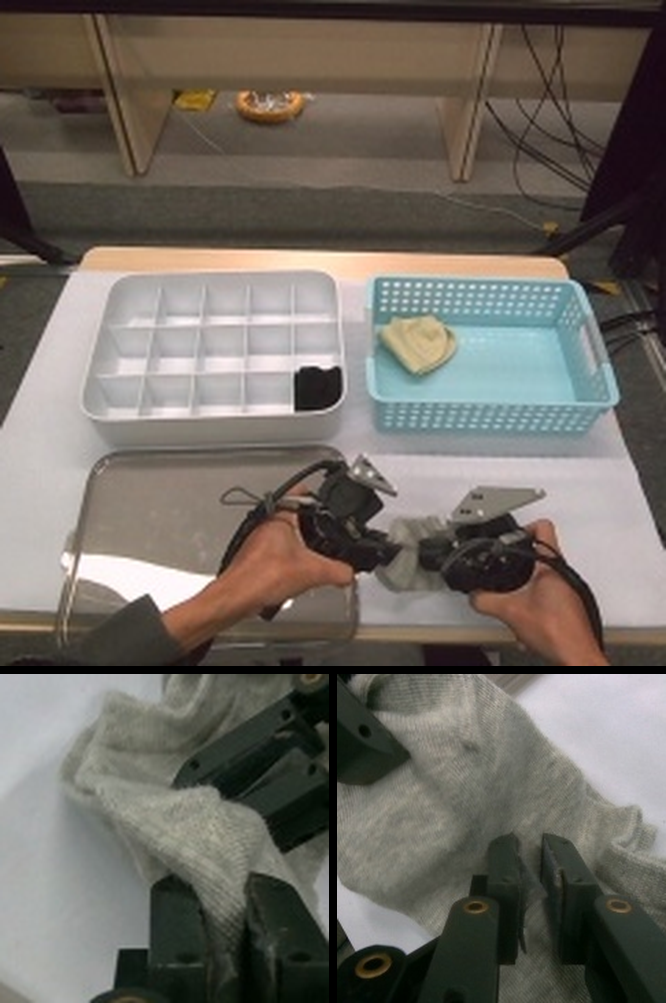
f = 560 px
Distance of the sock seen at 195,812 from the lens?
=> 9.6 cm
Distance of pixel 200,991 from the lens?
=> 7.3 cm
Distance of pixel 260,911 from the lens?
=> 8.5 cm
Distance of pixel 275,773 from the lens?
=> 12.2 cm
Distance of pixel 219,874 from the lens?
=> 9.2 cm
